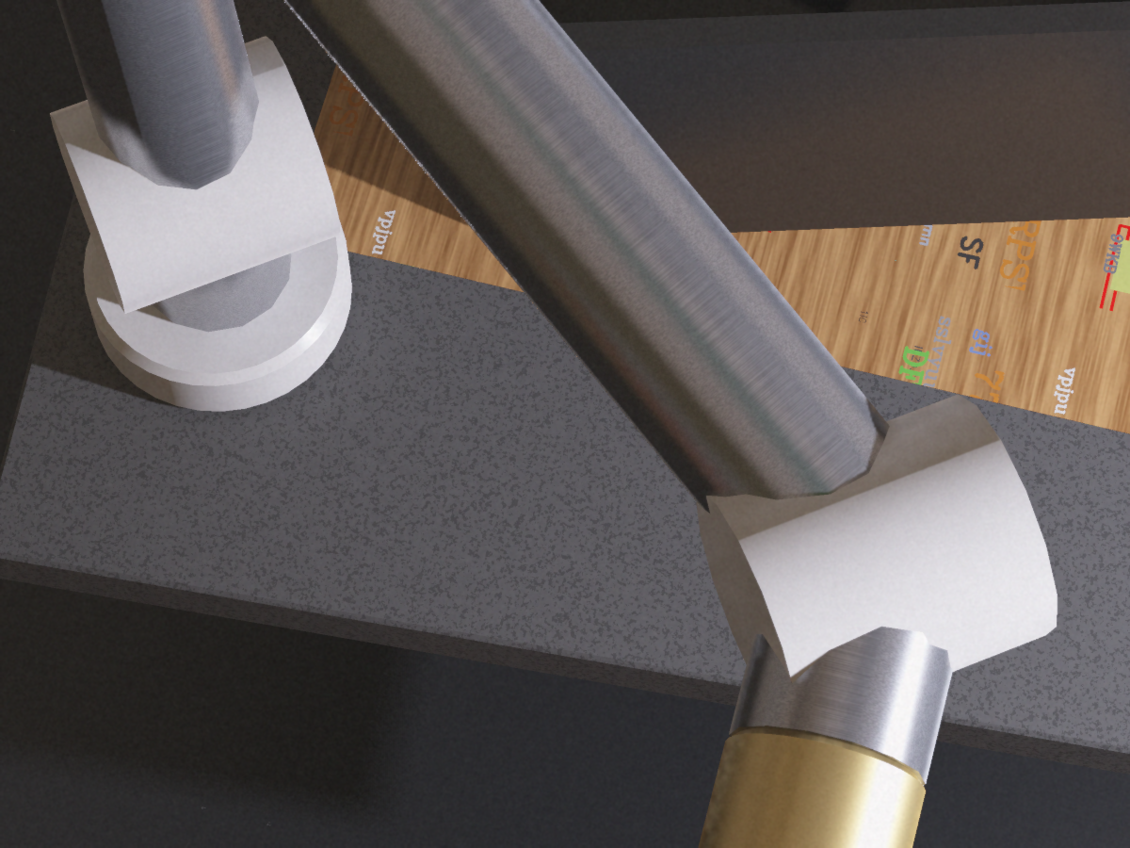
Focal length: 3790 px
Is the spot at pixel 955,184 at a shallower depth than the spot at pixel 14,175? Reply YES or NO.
YES
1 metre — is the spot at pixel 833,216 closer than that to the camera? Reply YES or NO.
NO
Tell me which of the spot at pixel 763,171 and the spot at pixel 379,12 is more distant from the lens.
I'd go with the spot at pixel 763,171.
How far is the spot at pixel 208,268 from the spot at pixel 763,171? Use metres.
Somewhere around 0.25 metres.
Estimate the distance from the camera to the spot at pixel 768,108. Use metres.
Roughly 1.58 metres.
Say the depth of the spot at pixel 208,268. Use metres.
1.55 metres from the camera.
